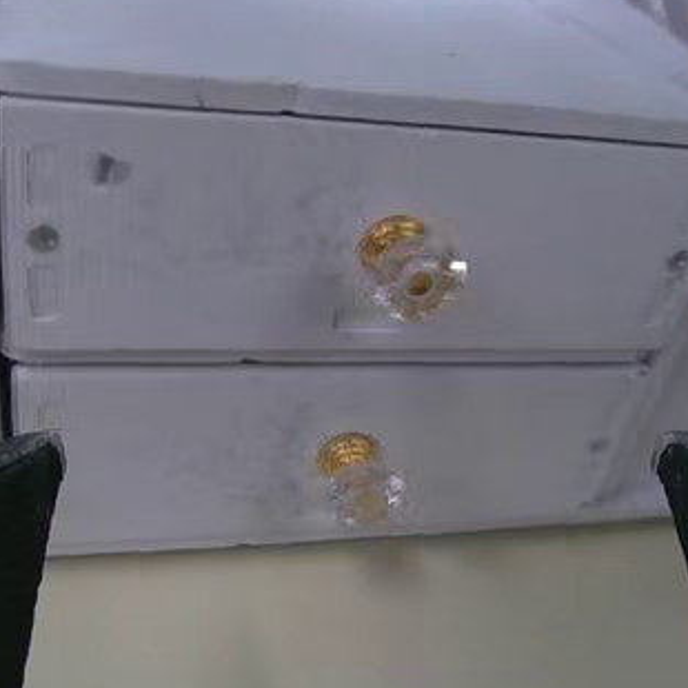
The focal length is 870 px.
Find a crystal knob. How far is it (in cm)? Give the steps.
Location: (418, 271)
Endpoints: (368, 228), (444, 303)
Apparent size = sqrt((444 - 368)^2 + (303 - 228)^2) = 107 px
True size ≈ 2.1 cm
Distance = focal length * true size / apparent size = 870 * 2.1 / 107 = 17.1 cm
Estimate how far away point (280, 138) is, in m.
0.16
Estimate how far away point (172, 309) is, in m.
0.17
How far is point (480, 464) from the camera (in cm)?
22.1
